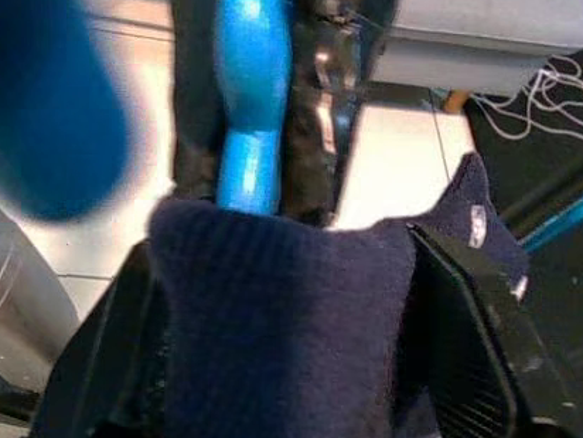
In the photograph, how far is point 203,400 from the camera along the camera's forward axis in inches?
2.54

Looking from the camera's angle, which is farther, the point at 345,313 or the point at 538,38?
the point at 538,38

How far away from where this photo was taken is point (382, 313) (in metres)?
0.079

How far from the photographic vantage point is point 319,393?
0.230ft

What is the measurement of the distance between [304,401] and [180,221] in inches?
1.00

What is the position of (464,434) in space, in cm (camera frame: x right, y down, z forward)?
(2.2, 2.8, 7.9)

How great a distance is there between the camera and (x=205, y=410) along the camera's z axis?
65 millimetres

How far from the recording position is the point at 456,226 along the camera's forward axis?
4.81 inches

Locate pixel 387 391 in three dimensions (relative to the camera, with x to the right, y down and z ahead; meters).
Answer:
(0.013, 0.024, 0.085)

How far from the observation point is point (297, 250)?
0.065 metres

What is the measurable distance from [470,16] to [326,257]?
3.048ft

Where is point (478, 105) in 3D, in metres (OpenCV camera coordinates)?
(0.405, -0.247, 1.262)

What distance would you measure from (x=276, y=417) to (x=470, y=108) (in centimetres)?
128.2

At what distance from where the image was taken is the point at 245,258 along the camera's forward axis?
6.3cm

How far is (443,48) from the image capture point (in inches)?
39.48

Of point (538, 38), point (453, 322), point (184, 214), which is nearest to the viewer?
point (184, 214)

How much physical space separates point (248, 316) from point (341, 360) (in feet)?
0.050

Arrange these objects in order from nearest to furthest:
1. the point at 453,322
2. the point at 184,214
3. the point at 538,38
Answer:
the point at 184,214, the point at 453,322, the point at 538,38

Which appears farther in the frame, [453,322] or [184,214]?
[453,322]

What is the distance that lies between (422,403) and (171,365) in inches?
1.86

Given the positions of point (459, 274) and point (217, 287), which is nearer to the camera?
point (217, 287)

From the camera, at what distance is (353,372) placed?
0.075 m

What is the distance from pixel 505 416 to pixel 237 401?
0.032 m
